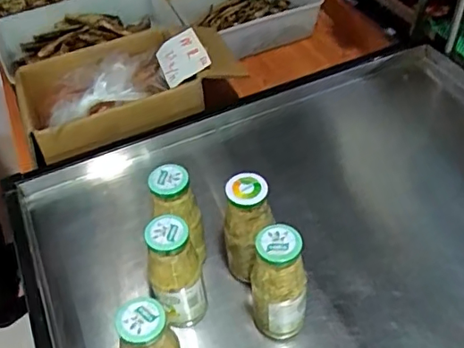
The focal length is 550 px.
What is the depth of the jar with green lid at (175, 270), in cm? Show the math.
Edges: (165, 214), (184, 327)
True size ≈ 13.8 cm
Size in pixels = √((184 - 165)² + (327 - 214)²) = 115 px
Depth = focal length · true size / size in pixels = 550 · 13.8 / 115 = 66.0 cm
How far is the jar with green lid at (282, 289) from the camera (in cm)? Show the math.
Edges: (278, 223), (278, 339)
True size ≈ 13.5 cm
Size in pixels = 339 - 223 = 116 px
Depth = focal length · true size / size in pixels = 550 · 13.5 / 116 = 64.0 cm
